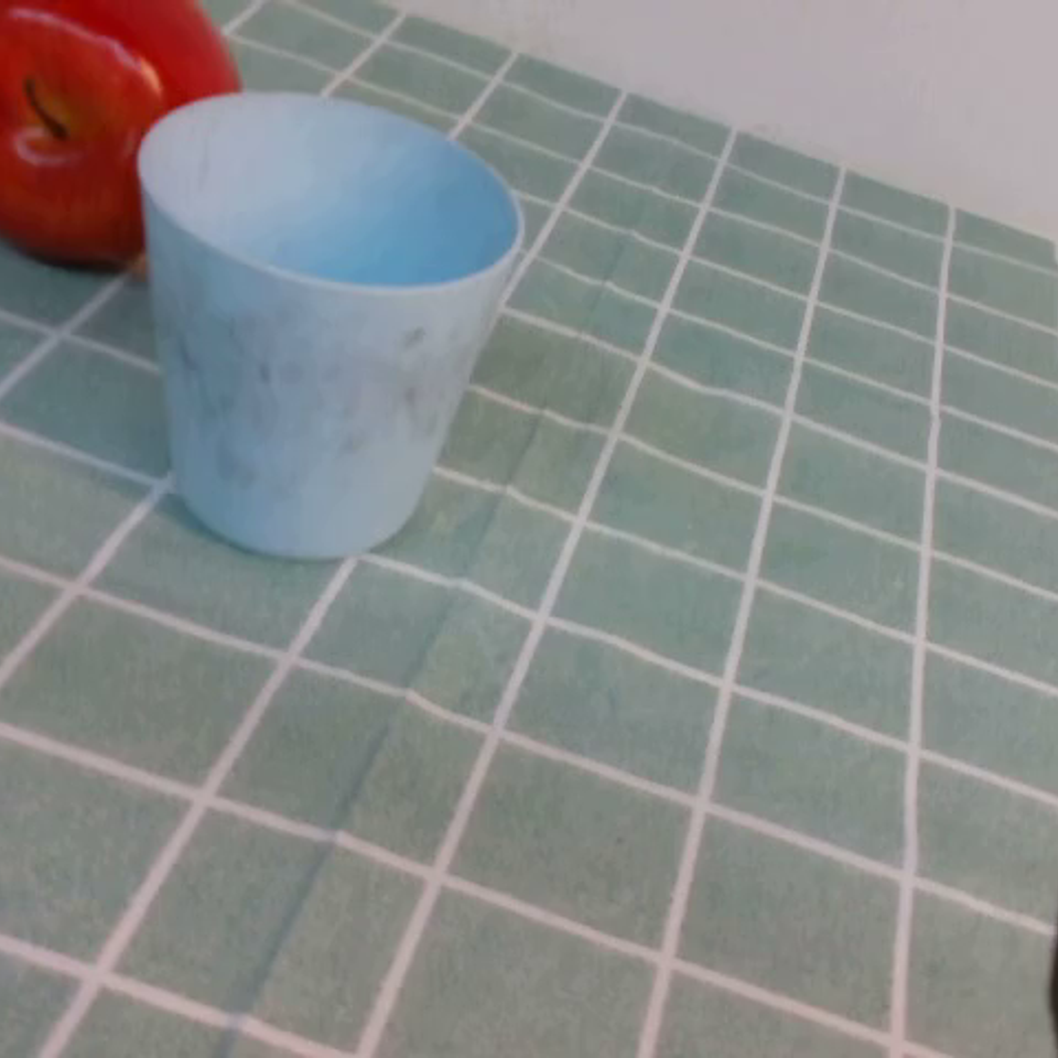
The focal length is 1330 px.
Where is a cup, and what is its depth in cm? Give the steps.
Pixel: (333, 243)
Endpoints: (330, 100), (330, 556)
Span in the image = 556 - 100 = 456 px
Actual span ≈ 10.7 cm
Depth = focal length · actual span / span in the image = 1330 · 10.7 / 456 = 31.2 cm
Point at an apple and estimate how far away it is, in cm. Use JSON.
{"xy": [49, 89], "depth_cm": 33.8}
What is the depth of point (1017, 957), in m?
0.294
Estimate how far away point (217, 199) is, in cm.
30.7
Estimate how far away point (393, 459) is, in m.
0.300
